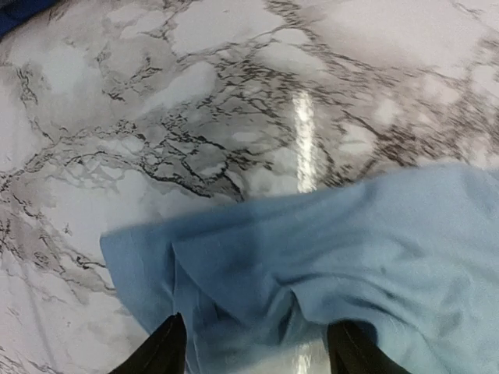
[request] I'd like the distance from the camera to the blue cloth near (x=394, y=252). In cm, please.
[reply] 10.9
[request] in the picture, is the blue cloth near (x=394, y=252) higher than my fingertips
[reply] yes
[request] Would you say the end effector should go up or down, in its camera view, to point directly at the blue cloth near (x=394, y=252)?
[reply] up
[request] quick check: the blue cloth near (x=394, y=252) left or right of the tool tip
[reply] right
